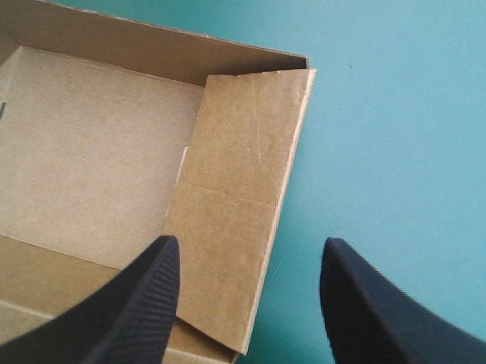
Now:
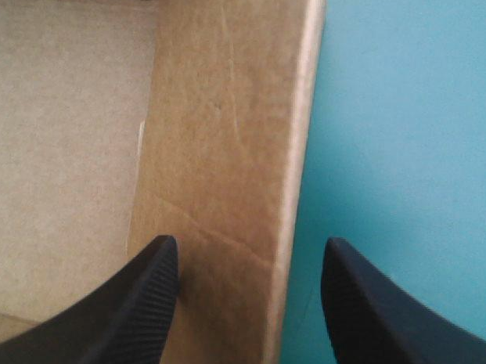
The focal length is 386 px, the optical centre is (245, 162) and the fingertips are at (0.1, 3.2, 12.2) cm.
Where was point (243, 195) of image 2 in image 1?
[262, 183]
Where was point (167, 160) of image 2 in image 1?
[208, 168]
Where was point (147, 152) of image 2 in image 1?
[190, 163]
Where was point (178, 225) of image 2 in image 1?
[216, 198]
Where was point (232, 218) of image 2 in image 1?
[255, 192]
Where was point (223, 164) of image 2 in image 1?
[250, 171]
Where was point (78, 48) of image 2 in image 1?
[161, 107]
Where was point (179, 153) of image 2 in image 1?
[218, 165]
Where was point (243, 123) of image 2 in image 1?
[264, 155]
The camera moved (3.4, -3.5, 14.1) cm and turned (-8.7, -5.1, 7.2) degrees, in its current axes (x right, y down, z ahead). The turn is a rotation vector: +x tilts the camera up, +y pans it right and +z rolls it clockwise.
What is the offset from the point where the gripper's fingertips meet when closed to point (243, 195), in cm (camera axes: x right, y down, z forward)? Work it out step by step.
In image 1: (262, 183)
Lens distortion: small
Without the rotation = (262, 183) rotated by (8.7, 5.1, -7.2) degrees = (296, 120)
Disparity in y = 120 - 195 = -75 px
Pixels from centre = 120 - 162 = -42 px
Depth = (focal length × move down - pixels from centre × move ahead) / disparity = (386 × (-3.5) - (-42) × 14.1) / (-75) = (-1351 - (-592.2)) / (-75) = -758.8 / (-75) = 10.1 cm
Right of the camera = (x - centre x) × depth / focal length = (243 - 245) × 10.1 / 386 = -0.1 cm
Down from the camera = (y - centre y) × depth / focal length = (195 - 162) × 10.1 / 386 = 0.9 cm
Offset = (right, down, depth) - fingertips = (-0.1, 0.9, 10.1) - (0.1, 3.2, 12.2) = (-0.2, -2.3, -2.1) cm
Between the fingers? no
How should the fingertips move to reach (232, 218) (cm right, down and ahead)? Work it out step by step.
In image 1: (255, 192)
Lens distortion: small
Without the rotation = (255, 192) rotated by (8.7, 5.1, -7.2) degrees = (290, 130)
Disparity in y = 130 - 218 = -88 px
Pixels from centre = 130 - 162 = -32 px
Depth = (focal length × move down - pixels from centre × move ahead) / disparity = (386 × (-3.5) - (-32) × 14.1) / (-88) = (-1351 - (-451.2)) / (-88) = -899.8 / (-88) = 10.2 cm
Right of the camera = (x - centre x) × depth / focal length = (232 - 245) × 10.2 / 386 = -0.3 cm
Down from the camera = (y - centre y) × depth / focal length = (218 - 162) × 10.2 / 386 = 1.5 cm
Offset = (right, down, depth) - fingertips = (-0.3, 1.5, 10.2) - (0.1, 3.2, 12.2) = (-0.4, -1.7, -2.0) cm
Between the fingers? no
